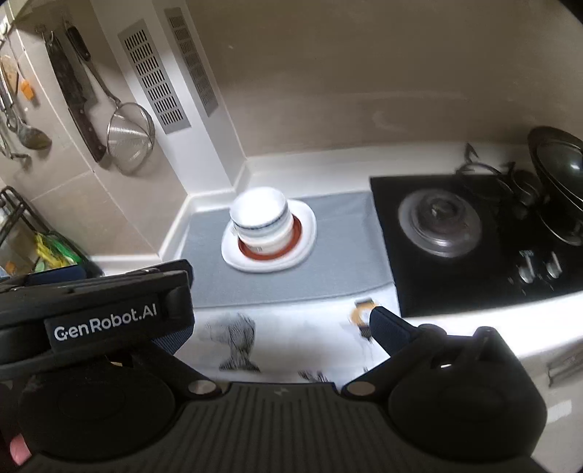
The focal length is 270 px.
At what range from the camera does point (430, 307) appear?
17.55 inches

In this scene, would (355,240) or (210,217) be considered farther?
(210,217)

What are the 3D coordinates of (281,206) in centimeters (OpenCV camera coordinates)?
(-1.4, -8.1, 54.8)

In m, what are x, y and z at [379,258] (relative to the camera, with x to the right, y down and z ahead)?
(0.187, 0.023, 0.537)

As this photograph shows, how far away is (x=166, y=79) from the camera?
484 millimetres

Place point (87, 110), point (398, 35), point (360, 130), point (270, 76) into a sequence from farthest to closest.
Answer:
point (360, 130), point (270, 76), point (398, 35), point (87, 110)

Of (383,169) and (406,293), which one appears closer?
(406,293)

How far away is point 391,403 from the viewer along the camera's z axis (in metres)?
0.051

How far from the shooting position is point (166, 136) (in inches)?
23.82

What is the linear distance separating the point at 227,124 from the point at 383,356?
67.4 cm

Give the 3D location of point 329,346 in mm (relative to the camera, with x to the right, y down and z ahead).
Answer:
(72, 172, 449)

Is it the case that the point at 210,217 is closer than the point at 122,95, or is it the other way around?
the point at 122,95

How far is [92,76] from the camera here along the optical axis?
14.32 inches

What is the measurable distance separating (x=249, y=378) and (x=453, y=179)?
0.688 metres

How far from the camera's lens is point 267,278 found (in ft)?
1.861

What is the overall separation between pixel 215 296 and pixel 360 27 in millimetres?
701

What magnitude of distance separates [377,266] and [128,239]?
57.9cm

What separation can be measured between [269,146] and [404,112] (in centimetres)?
39.8

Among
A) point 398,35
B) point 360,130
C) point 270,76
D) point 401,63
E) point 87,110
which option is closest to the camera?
point 87,110

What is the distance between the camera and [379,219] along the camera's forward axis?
599mm

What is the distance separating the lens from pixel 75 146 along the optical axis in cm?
37.5

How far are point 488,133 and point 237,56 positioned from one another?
73.1 centimetres

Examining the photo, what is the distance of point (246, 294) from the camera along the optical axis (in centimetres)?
55.4
